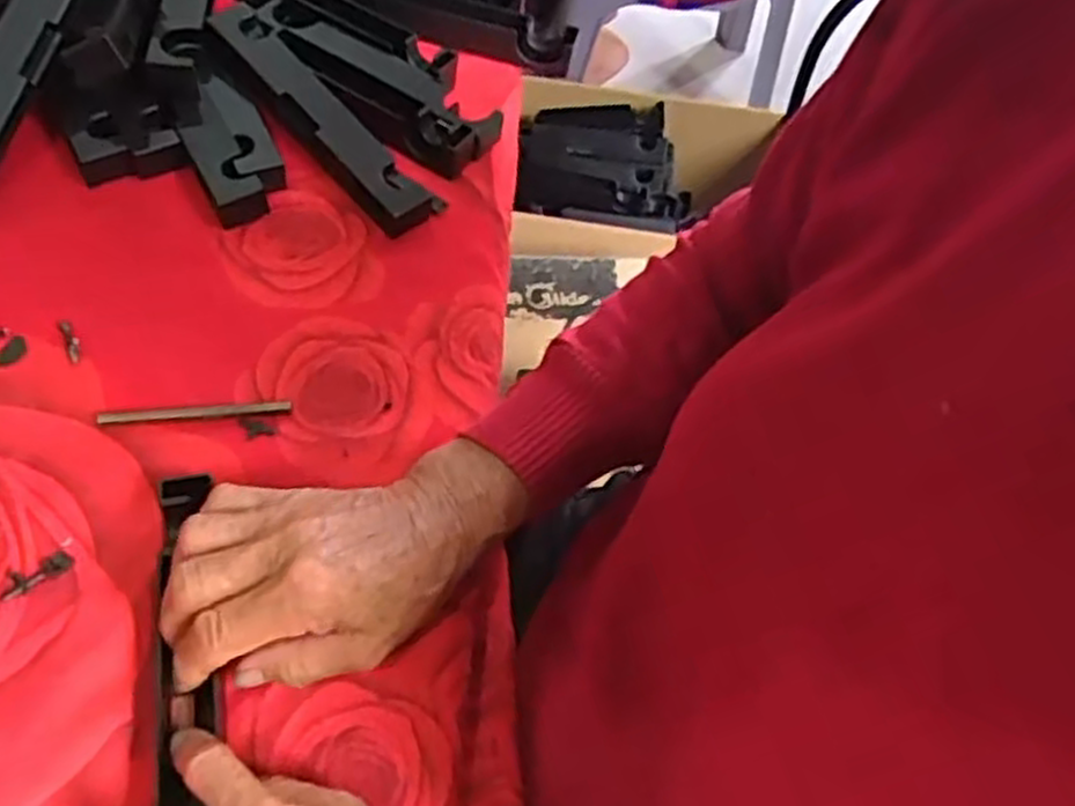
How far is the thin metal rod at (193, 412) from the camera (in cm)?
46.9
